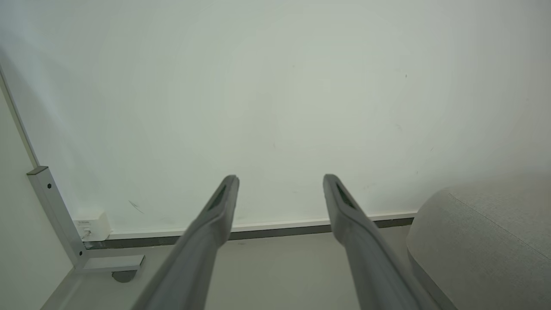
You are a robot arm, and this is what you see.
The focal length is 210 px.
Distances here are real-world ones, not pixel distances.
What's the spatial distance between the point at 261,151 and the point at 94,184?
0.545 metres
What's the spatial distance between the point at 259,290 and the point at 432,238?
0.513 metres
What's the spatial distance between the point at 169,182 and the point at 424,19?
0.918 metres
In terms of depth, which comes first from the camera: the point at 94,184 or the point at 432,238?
the point at 432,238
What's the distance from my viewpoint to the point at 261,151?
0.678 metres
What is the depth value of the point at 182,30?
0.517 metres
